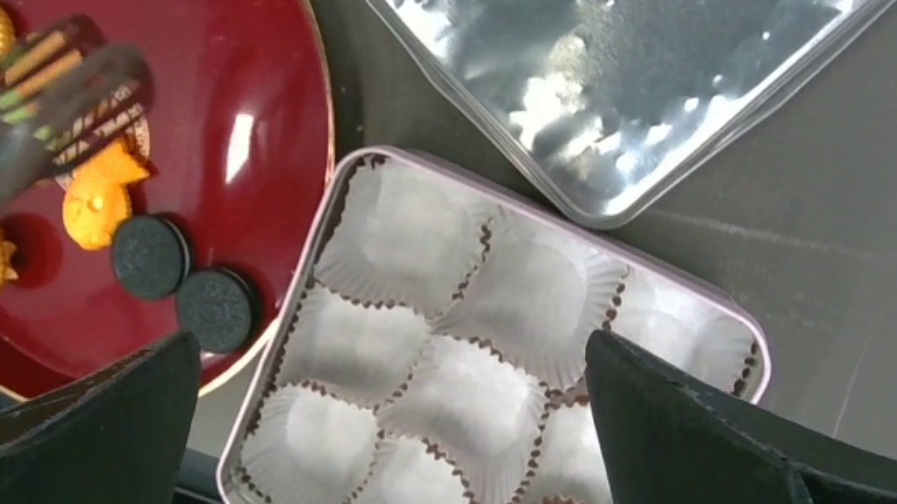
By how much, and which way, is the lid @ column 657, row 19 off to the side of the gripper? right: 4.3 inches
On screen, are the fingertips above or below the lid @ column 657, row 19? below
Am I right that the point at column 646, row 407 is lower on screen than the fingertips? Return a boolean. true
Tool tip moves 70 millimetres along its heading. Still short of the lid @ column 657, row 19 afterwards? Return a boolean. true
